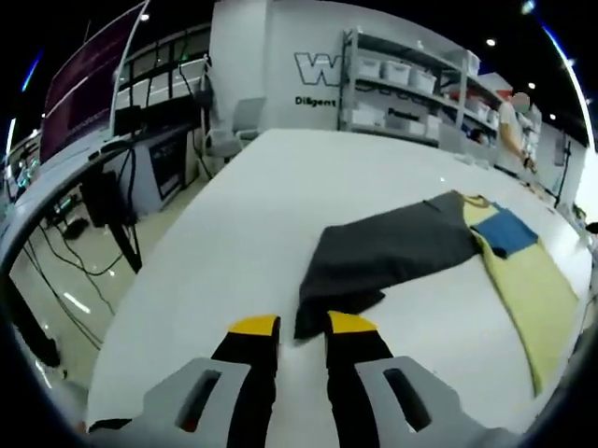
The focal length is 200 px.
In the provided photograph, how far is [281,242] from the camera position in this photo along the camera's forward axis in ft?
0.705

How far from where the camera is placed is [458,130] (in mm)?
1578

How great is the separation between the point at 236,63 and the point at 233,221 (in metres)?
2.392

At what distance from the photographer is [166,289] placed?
0.148m

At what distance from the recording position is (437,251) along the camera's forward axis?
7.86 inches

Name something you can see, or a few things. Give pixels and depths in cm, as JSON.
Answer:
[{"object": "white tabletop", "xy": [234, 224], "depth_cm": 23.8}, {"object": "dark sleeve", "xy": [388, 257], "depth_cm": 18.6}]

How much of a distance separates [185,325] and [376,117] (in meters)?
2.522

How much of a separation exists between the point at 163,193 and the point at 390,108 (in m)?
2.972

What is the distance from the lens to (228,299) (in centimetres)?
15.0

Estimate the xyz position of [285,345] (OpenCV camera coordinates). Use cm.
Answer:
(-1.2, 8.6, 12.1)

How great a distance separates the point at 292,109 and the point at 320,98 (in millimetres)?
395

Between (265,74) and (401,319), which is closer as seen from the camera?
(401,319)

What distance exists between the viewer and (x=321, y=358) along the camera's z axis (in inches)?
4.43

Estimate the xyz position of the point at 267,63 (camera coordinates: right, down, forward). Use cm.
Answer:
(-43.6, -197.6, 182.1)

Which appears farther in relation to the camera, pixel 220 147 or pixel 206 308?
pixel 220 147

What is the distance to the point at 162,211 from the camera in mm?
1647

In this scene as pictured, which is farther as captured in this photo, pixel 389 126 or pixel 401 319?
pixel 389 126

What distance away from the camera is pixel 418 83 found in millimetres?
1517
